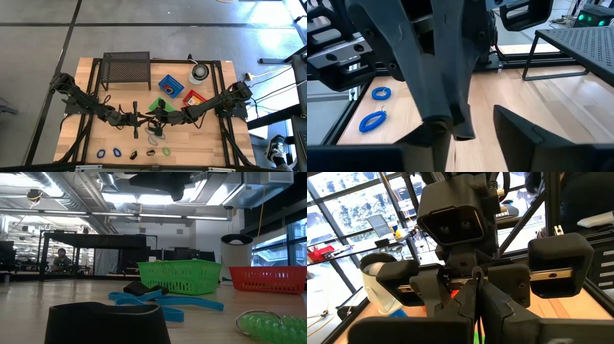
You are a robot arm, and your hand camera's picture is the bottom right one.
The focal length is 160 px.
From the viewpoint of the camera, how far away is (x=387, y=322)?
0.115 ft

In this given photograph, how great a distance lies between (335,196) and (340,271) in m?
1.621

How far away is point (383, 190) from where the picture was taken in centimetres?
304.5

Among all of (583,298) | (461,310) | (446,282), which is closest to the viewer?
(461,310)

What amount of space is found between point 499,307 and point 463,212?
0.077 metres

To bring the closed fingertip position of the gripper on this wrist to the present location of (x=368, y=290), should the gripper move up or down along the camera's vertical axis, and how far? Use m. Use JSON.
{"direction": "down", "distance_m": 0.074}

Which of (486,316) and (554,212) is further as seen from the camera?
(554,212)

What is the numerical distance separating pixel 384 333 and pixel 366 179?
12.366 ft

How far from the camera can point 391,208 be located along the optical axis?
10.440ft

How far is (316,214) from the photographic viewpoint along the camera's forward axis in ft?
10.347

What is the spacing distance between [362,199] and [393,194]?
66.3 centimetres

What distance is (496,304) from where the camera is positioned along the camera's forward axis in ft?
0.228

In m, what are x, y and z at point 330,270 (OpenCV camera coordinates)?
(-3.142, 0.267, 3.665)

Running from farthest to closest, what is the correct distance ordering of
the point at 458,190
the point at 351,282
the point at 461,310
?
the point at 351,282 → the point at 458,190 → the point at 461,310

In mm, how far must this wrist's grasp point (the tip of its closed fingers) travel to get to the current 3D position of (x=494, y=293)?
29

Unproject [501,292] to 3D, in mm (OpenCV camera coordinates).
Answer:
(21, 18, 82)

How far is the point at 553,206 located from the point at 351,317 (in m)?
0.759

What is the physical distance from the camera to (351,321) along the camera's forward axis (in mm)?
521

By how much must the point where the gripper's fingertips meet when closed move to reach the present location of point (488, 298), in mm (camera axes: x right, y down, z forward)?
(3, 1, -31)

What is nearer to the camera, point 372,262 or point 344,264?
point 372,262

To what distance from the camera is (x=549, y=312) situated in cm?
35.5

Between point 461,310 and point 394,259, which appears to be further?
point 394,259

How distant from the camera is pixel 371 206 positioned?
10.340ft

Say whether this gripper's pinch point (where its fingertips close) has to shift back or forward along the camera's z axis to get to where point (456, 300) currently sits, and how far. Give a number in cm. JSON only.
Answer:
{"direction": "back", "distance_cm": 3.7}

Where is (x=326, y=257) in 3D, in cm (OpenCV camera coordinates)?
(-184.7, -2.4, 209.3)

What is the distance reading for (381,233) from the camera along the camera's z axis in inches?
111.23

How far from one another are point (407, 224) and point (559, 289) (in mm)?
3478
